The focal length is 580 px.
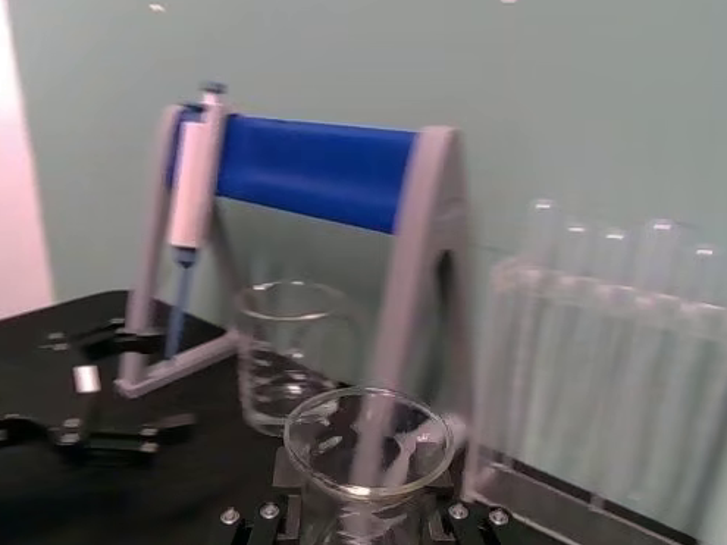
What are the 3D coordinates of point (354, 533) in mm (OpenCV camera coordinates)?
(-2, 64, 140)

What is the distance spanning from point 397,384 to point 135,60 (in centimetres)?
53.7

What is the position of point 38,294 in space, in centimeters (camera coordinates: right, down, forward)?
(-56.8, 3.9, 97.8)

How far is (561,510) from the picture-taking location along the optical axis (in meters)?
0.428

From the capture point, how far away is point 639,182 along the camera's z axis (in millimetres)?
385

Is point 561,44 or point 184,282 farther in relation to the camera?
point 184,282

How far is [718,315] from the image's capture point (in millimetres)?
330

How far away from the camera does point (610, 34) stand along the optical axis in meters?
0.374

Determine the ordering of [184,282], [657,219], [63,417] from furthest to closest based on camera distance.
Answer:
[184,282] > [657,219] > [63,417]

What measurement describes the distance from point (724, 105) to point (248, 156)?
32.3 cm

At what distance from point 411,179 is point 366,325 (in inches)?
9.10

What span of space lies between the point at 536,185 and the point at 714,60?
128 mm

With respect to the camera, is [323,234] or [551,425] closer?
[551,425]

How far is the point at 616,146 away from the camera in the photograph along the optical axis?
0.388m

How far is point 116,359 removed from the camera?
0.607 meters

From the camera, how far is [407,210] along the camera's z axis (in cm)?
37.0

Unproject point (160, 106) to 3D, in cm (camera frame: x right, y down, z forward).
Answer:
(-24.1, -19.7, 67.7)

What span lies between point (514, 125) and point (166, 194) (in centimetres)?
29.8

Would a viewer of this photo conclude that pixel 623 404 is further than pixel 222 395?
No

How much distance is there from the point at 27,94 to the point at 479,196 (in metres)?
0.764

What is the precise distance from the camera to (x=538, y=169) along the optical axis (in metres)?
0.423

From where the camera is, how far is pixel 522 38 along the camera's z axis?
40.9 cm

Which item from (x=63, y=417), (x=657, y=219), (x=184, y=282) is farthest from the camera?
(x=184, y=282)
